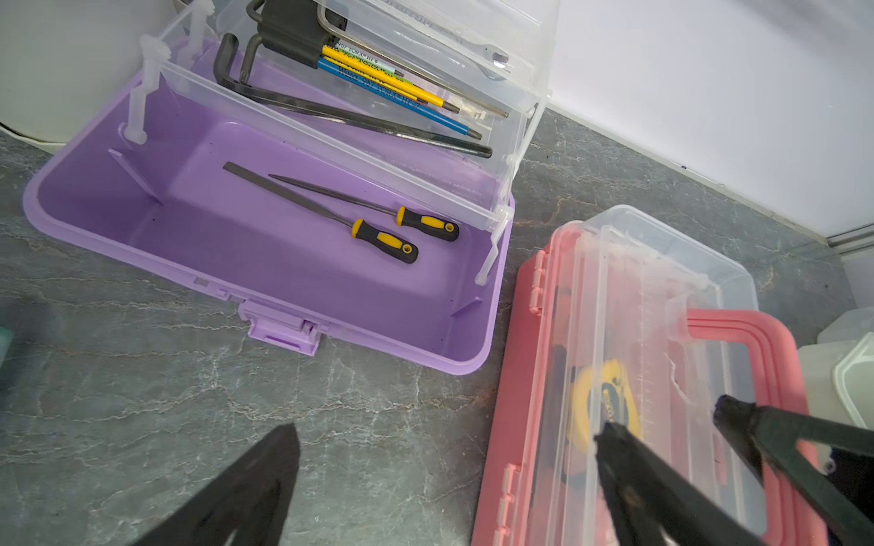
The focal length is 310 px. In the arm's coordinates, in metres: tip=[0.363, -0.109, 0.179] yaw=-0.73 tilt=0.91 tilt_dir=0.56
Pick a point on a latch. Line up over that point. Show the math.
Latch: pixel (262, 315)
Going straight down, the gripper lands at: (368, 418)
Offset right in the image ≈ -0.074 m
Offset up in the image ≈ 0.053 m
Image right, in the arm's axes = (cos(yaw), sin(yaw)) = (cos(-0.73), sin(-0.73)) = (0.745, -0.667)
Image up, in the arm's axes = (-sin(yaw), cos(yaw)) = (0.667, 0.745)
Move = offset right × image right + offset up × image up = -0.074 × (0.745, -0.667) + 0.053 × (0.667, 0.745) = (-0.020, 0.089) m
Goal = tip + move = (0.363, -0.109) + (-0.020, 0.089) = (0.343, -0.020) m
Length of the move = √((-0.020)² + 0.089²) = 0.091 m
Lined up to begin with (within 0.02 m)? 0.091 ≥ 0.02, so no
